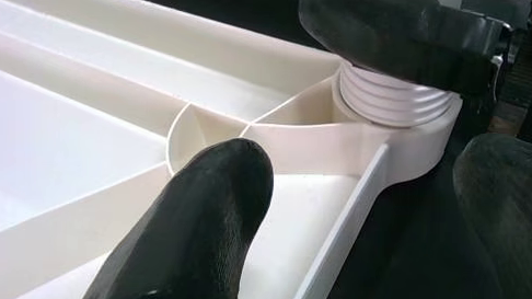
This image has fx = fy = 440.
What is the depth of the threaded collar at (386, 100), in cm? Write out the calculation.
Actual size ~ 3.8 cm
Endpoints: (340, 87), (440, 115)
Size in the image = sqrt((440 - 340)**2 + (115 - 87)**2) = 104 px
Distance from the camera = focal length * actual size / size in the image = 440 * 3.8 / 104 = 16.1 cm
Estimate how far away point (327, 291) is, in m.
0.148
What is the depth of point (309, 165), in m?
0.179
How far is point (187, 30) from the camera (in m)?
0.215
